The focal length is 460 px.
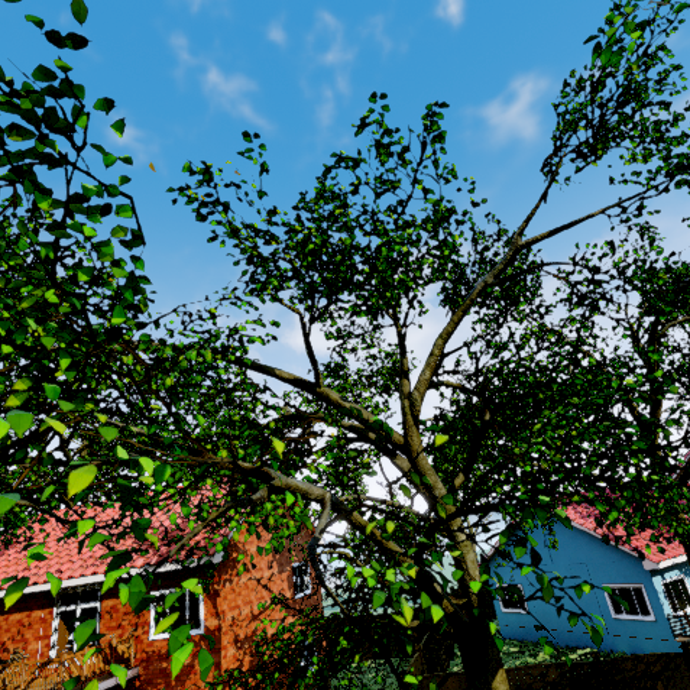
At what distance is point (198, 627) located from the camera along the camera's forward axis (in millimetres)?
17229

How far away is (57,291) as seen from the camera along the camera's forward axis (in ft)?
9.78

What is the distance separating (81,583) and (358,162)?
17.4 meters

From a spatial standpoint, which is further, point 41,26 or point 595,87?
point 595,87

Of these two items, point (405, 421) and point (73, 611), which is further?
point (73, 611)

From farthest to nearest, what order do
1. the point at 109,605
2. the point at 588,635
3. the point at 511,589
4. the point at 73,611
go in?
the point at 588,635, the point at 73,611, the point at 109,605, the point at 511,589

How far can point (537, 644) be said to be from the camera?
24758 mm

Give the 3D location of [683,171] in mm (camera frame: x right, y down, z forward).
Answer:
(6124, -3155, 8180)

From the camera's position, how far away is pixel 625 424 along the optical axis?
18.2ft

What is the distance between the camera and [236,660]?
51.8 feet

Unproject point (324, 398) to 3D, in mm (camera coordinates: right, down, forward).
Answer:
(-412, 1089, 9672)

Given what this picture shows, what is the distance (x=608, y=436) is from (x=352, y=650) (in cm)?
673

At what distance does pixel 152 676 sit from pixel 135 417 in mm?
16645

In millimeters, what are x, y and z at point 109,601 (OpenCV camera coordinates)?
(-8212, 8891, 16574)

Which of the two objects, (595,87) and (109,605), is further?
(109,605)

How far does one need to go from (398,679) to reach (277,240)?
5983 mm

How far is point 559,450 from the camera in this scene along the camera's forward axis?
5.85 metres

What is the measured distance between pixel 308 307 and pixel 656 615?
22.2m

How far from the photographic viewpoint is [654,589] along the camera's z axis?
2012 centimetres

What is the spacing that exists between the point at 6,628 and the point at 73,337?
20.1 m

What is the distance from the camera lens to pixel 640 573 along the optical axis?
20.7 meters

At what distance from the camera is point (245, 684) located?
8.16 metres

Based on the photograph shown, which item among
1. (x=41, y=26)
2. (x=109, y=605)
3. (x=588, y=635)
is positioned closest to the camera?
(x=41, y=26)
